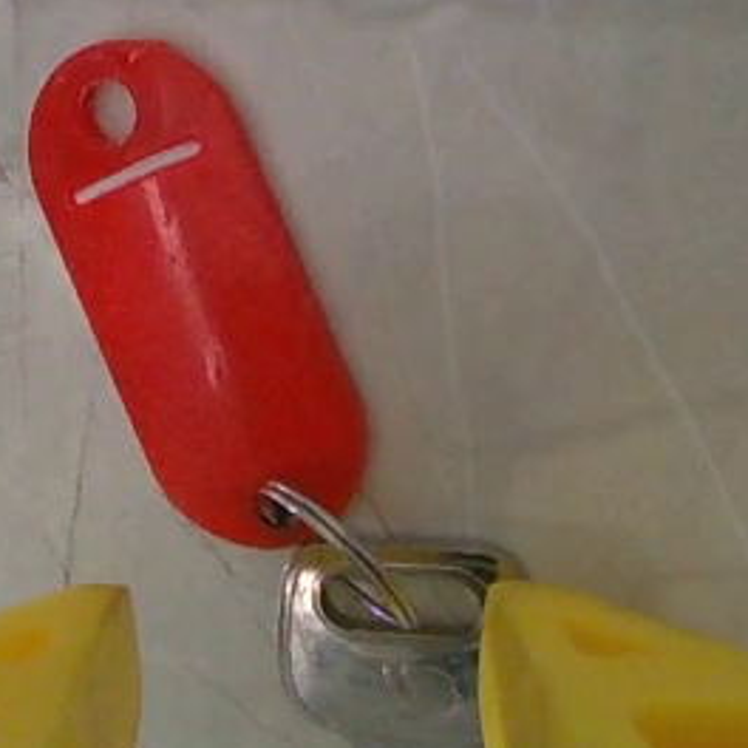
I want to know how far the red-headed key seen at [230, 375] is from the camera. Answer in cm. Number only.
10
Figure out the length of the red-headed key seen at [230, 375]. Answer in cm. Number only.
5
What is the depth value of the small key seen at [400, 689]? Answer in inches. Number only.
4
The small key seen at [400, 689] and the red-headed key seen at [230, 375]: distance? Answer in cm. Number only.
3
